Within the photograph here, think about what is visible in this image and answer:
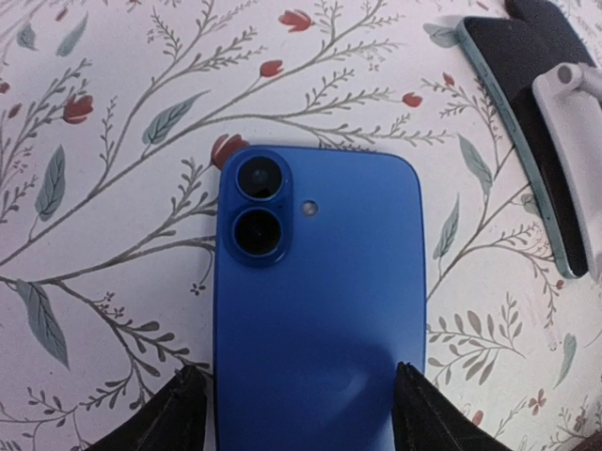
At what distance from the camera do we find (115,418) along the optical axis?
8.9 centimetres

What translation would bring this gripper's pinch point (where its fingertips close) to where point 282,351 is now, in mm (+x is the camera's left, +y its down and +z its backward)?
(5, -10, -3)

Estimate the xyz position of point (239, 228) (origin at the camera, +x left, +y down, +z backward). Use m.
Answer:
(0.018, 0.002, -0.099)

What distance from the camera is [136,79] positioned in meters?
0.116

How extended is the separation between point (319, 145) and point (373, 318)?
0.065 meters

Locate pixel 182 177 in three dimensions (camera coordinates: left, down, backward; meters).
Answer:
(0.042, -0.016, -0.109)

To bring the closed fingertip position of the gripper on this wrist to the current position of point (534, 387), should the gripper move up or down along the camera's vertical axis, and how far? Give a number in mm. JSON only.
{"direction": "down", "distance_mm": 25}

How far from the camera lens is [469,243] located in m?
0.116

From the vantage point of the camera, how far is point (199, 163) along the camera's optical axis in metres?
0.111

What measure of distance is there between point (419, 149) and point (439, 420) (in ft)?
0.324

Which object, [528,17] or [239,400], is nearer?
[239,400]

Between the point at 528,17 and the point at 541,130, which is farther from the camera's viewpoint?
the point at 528,17

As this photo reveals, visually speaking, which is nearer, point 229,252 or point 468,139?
point 229,252

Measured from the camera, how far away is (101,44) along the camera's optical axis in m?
0.118

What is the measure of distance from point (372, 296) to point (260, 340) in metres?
0.040

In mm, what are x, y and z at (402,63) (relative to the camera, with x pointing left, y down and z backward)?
(-48, -73, -131)

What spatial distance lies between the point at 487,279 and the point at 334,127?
0.286 ft

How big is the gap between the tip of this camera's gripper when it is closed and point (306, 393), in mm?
5

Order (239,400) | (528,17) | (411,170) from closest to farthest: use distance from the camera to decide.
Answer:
(239,400) < (411,170) < (528,17)

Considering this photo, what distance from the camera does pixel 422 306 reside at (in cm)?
10.4

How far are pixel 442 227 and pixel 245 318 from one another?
0.080 meters

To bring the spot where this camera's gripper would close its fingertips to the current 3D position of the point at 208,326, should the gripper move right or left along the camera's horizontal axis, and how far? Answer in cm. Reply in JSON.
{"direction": "left", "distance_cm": 3.0}

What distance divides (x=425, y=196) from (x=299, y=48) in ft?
0.270

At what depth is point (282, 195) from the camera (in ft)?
0.339

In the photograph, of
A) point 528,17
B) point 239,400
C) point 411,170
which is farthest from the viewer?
point 528,17

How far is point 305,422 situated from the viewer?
9.3 cm

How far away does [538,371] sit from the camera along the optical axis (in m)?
0.108
